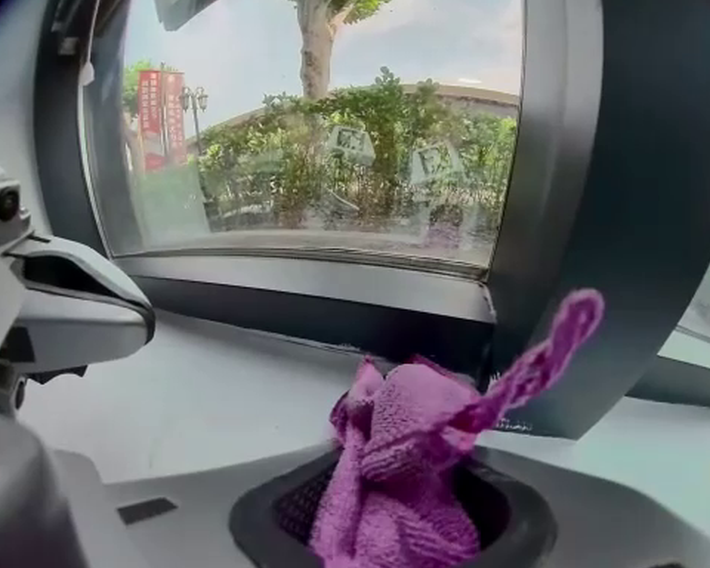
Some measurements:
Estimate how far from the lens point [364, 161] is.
206 mm
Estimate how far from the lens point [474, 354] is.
134 mm
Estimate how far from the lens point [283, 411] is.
130 mm
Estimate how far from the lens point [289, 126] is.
221 mm
